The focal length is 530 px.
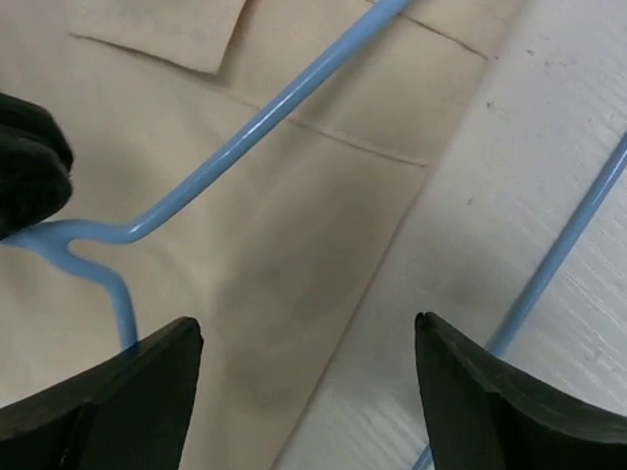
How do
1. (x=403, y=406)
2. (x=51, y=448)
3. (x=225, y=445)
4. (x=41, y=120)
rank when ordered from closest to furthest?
1. (x=51, y=448)
2. (x=41, y=120)
3. (x=403, y=406)
4. (x=225, y=445)

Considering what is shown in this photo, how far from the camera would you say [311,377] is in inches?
6.70

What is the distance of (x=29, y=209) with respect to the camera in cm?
9.5

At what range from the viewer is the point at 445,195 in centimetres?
15.5

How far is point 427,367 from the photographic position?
0.432 feet

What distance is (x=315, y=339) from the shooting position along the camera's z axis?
0.550 feet

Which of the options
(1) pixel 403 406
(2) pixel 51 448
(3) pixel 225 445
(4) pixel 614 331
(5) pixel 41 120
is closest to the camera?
(2) pixel 51 448

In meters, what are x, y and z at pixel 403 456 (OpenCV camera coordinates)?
(0.028, 0.070, 0.161)

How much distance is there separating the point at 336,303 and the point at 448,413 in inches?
2.46

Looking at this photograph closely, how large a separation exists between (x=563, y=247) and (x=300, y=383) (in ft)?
0.297

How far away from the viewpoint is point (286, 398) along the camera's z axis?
173 millimetres

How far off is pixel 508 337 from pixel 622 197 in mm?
48

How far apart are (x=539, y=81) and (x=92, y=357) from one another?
18.4 centimetres

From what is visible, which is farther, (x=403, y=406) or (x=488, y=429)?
(x=403, y=406)

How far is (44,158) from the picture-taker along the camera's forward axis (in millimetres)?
93

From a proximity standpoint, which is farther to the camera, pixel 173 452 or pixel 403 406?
pixel 403 406

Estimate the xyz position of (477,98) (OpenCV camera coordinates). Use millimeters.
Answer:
(47, -39, 151)

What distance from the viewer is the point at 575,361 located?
0.140 meters

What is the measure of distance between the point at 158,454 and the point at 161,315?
7.9cm

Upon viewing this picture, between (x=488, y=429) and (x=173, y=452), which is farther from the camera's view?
(x=173, y=452)

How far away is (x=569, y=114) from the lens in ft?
0.460

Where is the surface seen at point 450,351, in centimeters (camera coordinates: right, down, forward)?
(2.9, 2.5, 10.9)

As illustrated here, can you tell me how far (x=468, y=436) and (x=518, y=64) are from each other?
103 millimetres
